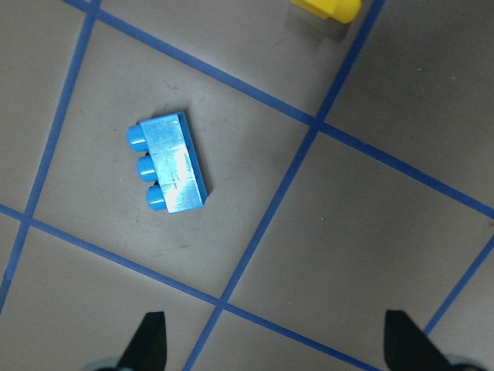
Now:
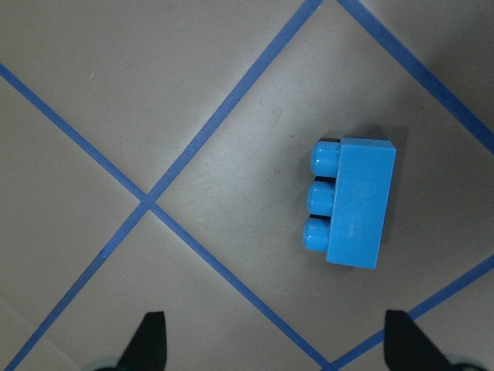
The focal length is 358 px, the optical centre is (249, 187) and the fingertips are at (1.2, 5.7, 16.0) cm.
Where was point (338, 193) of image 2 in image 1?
[154, 159]
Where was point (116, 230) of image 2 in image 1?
[11, 252]
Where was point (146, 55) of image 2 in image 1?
out of view
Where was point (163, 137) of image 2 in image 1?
[19, 163]
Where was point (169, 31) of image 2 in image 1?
out of view
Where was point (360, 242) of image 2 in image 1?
[185, 190]
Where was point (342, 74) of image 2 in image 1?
[128, 75]
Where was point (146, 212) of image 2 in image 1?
[28, 228]
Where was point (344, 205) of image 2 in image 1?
[163, 167]
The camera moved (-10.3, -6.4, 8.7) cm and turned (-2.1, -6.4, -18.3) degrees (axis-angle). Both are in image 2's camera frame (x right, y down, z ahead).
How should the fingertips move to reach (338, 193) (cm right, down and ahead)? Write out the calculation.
Same point in image 1: (154, 159)
Lens distortion: small
Without the rotation = (154, 159) rotated by (2.1, 6.4, 18.3) degrees = (210, 125)
Parallax in x = 210 - 338 = -128 px
Pixels from centre = 210 - 249 = -39 px
Depth = (focal length * move right - pixels from centre * move ahead) / parallax = (358 * (-10.3) - (-39) * 8.7) / (-128) = (-3687.4 - (-339.3)) / (-128) = -3348.1 / (-128) = 26.2 cm
Right of the camera = (x - centre x) * depth / focal length = (338 - 249) * 26.2 / 358 = 6.5 cm
Down from the camera = (y - centre y) * depth / focal length = (193 - 187) * 26.2 / 358 = 0.4 cm
Offset = (right, down, depth) - fingertips = (6.5, 0.4, 26.2) - (1.2, 5.7, 16.0) = (5.3, -5.3, 10.2) cm
Would the fingertips close on that exact spot? no
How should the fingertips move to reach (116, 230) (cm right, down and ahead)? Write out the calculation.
Same point in image 1: (11, 252)
Lens distortion: small
Without the rotation = (11, 252) rotated by (2.1, 6.4, 18.3) degrees = (59, 168)
Parallax in y = 168 - 230 = -62 px
Pixels from centre = 168 - 187 = -19 px
Depth = (focal length * move down - pixels from centre * move ahead) / parallax = (358 * (-6.4) - (-19) * 8.7) / (-62) = (-2291.2 - (-165.3)) / (-62) = -2125.9 / (-62) = 34.3 cm
Right of the camera = (x - centre x) * depth / focal length = (116 - 249) * 34.3 / 358 = -12.7 cm
Down from the camera = (y - centre y) * depth / focal length = (230 - 187) * 34.3 / 358 = 4.1 cm
Offset = (right, down, depth) - fingertips = (-12.7, 4.1, 34.3) - (1.2, 5.7, 16.0) = (-13.9, -1.6, 18.3) cm
Would the fingertips close on that exact spot? no
